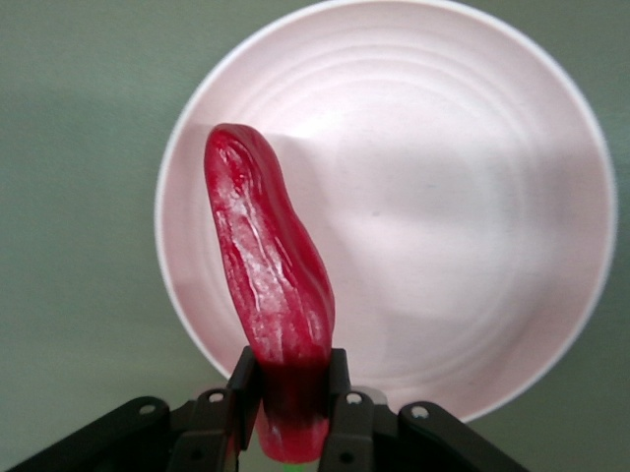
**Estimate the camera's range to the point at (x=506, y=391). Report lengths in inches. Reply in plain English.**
Relative to the camera, the point at (x=506, y=391) sits at a depth of 7.0 inches.

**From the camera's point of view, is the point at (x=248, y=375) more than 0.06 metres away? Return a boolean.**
True

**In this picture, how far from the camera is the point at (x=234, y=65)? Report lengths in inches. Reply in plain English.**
Relative to the camera, the point at (x=234, y=65) sits at a depth of 6.3 inches.

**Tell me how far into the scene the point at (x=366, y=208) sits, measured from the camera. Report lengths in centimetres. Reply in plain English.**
From the lens, the point at (x=366, y=208) is about 18.4 centimetres away.

